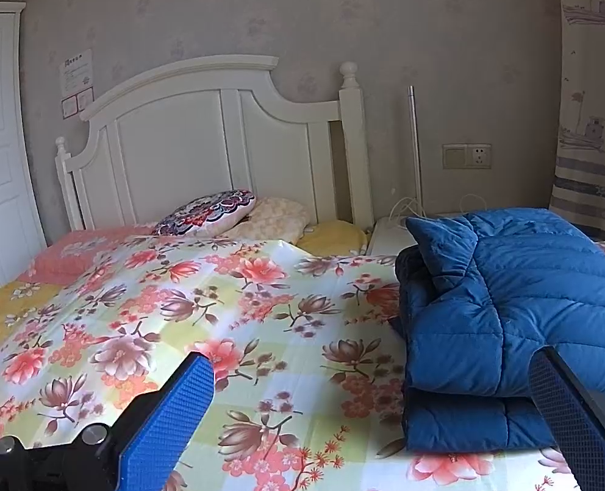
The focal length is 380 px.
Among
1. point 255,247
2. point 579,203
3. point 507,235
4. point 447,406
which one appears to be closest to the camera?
point 447,406

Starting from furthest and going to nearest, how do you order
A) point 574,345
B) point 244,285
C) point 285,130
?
point 285,130
point 244,285
point 574,345

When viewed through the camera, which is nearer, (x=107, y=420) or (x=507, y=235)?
(x=107, y=420)

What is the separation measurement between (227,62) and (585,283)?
125.6 centimetres

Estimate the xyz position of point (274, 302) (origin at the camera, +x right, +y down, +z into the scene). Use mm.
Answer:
(-42, 81, 541)

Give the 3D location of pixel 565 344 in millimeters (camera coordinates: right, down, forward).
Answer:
(183, 72, 213)

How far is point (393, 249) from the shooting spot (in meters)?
1.025

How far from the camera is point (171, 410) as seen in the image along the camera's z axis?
88 millimetres

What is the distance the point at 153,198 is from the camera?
1.451 metres

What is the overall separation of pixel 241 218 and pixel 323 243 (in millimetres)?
261

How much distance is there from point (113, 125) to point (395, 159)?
115.7cm

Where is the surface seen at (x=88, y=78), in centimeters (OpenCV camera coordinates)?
(-99.8, -73.0, 137.9)

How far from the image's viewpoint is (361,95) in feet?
3.715

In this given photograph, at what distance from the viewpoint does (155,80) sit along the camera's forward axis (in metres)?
1.280

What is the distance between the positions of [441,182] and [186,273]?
93.4 cm

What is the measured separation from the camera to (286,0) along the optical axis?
1.106 m

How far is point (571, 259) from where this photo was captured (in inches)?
12.31

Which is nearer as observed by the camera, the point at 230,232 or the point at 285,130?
the point at 230,232

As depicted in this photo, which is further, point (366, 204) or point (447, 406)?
point (366, 204)

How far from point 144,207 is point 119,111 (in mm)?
417

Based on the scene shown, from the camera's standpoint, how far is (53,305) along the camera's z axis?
1.779ft

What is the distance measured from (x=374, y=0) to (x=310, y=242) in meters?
0.827

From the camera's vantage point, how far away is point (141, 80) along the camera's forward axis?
1291 mm
